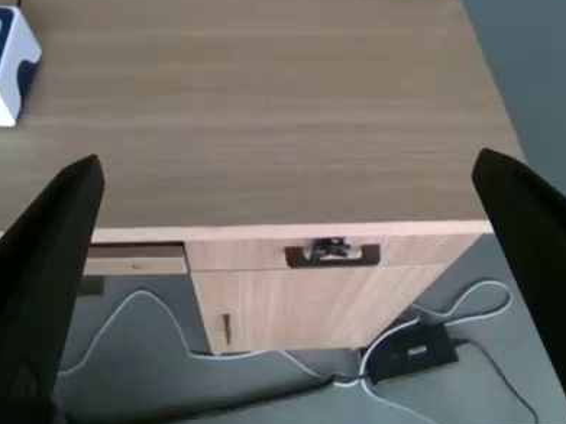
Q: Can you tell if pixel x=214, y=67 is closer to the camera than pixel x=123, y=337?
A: yep
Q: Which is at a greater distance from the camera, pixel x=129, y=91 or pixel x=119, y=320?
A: pixel x=119, y=320
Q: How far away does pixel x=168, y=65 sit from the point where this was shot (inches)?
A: 20.3 in
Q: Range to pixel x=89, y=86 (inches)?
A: 19.2 in
